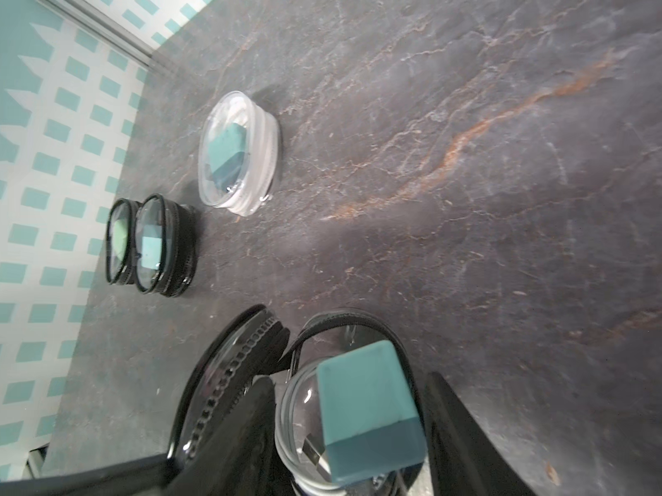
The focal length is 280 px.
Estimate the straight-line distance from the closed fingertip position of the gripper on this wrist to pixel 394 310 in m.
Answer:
0.076

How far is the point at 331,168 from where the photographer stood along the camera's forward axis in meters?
0.215

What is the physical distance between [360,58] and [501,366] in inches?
8.70

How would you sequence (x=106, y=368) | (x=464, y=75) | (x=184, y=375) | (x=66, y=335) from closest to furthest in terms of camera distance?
(x=464, y=75) < (x=184, y=375) < (x=106, y=368) < (x=66, y=335)

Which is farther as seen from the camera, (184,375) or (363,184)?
(184,375)

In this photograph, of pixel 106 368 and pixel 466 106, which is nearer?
pixel 466 106

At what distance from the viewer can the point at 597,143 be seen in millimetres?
119

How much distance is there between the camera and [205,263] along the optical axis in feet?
0.973

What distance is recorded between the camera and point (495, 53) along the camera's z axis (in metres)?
0.154

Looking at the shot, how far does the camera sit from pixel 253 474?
67 mm

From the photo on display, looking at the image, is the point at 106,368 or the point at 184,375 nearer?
the point at 184,375

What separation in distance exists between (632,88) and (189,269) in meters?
0.350

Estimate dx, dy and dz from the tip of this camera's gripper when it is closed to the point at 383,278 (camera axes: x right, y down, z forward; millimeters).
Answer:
(27, -31, 75)

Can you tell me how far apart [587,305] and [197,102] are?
1.493 ft

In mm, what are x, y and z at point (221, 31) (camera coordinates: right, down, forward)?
(-150, -281, 385)

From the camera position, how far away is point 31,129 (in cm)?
50.4

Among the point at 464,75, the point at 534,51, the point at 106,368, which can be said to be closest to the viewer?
the point at 534,51

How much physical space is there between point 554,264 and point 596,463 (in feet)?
0.240

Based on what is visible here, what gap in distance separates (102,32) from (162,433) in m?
0.694

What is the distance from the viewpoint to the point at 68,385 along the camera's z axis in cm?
47.0

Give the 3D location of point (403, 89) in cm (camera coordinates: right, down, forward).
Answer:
(5.0, -10.3, 18.7)

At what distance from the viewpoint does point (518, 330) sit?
126 mm

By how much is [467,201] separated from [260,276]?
0.170m

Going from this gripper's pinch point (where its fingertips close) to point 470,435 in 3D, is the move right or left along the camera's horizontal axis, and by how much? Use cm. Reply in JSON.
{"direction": "right", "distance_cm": 2.6}

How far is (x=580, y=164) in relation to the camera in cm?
12.1

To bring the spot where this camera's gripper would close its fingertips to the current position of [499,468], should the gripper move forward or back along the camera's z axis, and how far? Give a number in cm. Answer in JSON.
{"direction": "back", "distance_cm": 4.3}

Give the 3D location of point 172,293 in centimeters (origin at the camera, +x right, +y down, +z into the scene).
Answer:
(-16.7, 4.4, 30.5)
